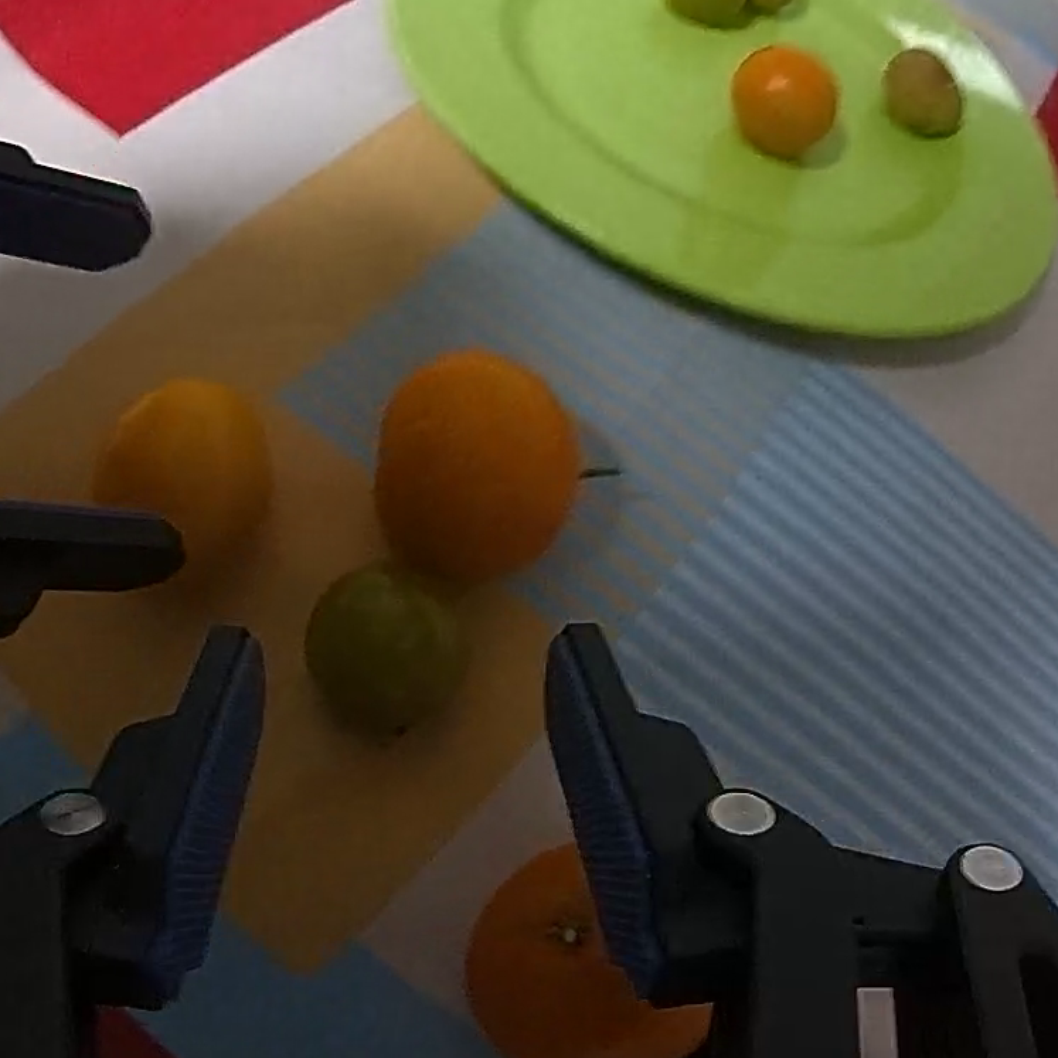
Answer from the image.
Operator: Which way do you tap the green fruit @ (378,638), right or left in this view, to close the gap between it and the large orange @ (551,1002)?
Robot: right
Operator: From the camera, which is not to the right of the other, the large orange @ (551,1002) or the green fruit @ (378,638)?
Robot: the green fruit
